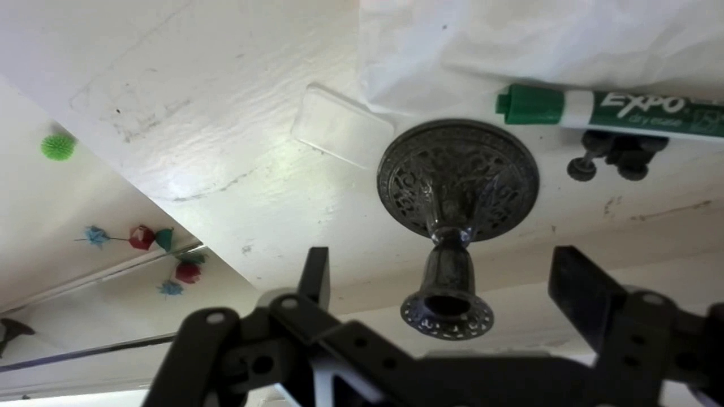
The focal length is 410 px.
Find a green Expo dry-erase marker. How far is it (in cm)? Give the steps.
Pixel: (531, 104)
Edge pixels: (609, 130), (612, 91)
Apparent span = √((612 − 609)² + (130 − 91)²) = 39 px
Physical span ≈ 1.7 cm
Distance = focal length × physical span ÷ apparent span = 410 × 1.7 ÷ 39 = 17.9 cm
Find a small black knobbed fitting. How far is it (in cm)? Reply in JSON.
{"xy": [628, 149], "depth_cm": 19.7}
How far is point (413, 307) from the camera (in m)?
0.195
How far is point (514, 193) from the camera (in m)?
0.237
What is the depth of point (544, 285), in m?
0.295
